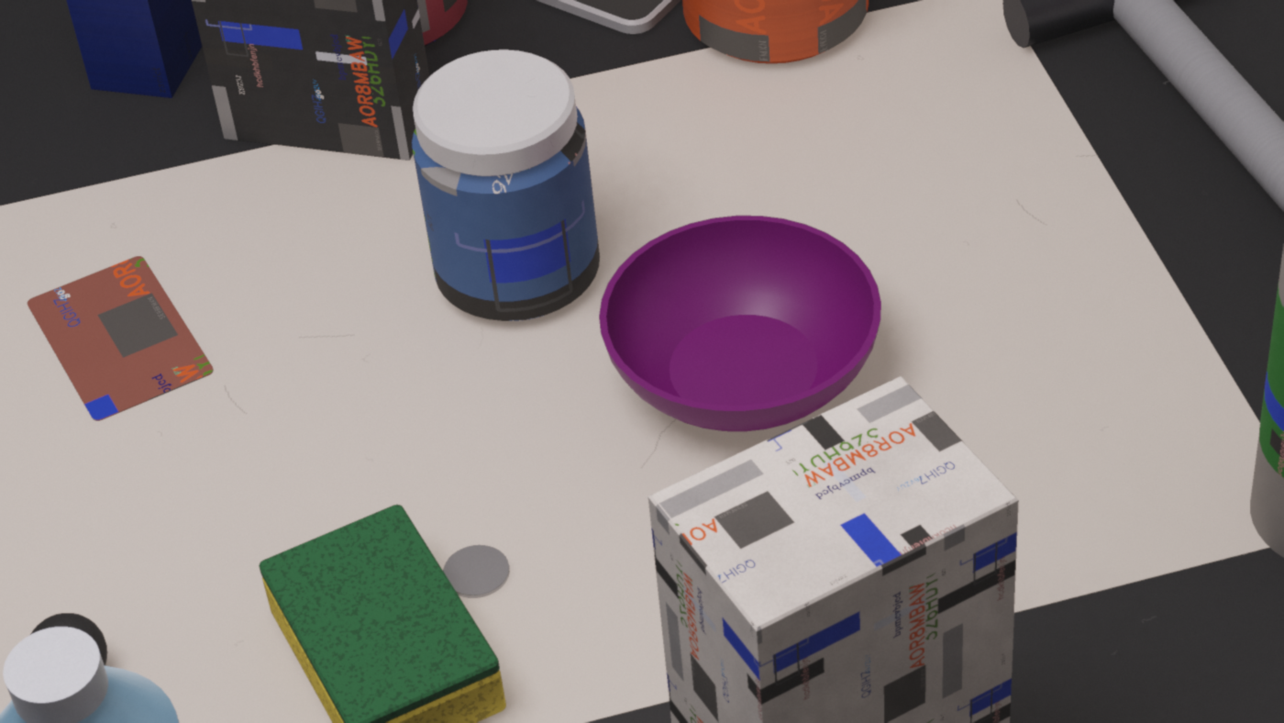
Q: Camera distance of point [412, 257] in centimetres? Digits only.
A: 115.5
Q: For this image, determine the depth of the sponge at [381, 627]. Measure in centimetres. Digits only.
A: 97.1
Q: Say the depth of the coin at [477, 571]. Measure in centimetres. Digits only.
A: 102.3
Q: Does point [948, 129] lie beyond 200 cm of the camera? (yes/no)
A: no
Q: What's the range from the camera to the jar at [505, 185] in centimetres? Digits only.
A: 106.4
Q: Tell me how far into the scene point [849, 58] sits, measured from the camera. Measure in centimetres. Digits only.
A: 123.1
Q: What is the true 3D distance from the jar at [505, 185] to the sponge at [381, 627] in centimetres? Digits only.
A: 19.5
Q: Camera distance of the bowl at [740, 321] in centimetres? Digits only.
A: 110.7
